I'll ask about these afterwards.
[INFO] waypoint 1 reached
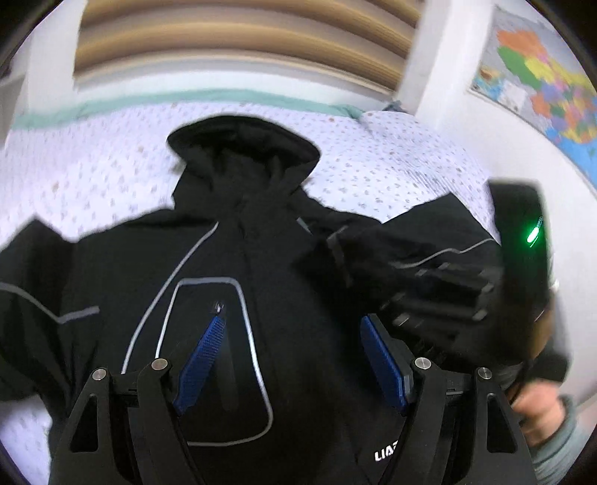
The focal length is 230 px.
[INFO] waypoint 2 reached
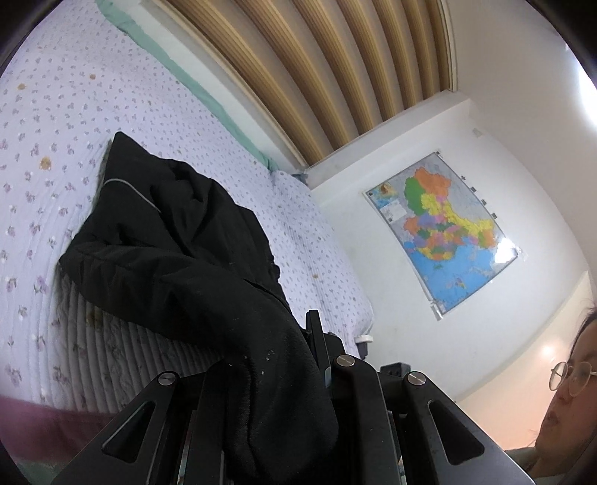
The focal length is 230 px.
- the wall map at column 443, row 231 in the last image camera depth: 44.8 in.
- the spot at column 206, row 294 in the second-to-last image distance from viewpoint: 9.0 in.
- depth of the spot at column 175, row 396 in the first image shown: 2.4 in.
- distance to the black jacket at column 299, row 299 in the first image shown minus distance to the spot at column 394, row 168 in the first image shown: -14.4 in.
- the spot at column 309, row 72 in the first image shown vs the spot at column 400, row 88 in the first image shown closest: The spot at column 309, row 72 in the first image shown.
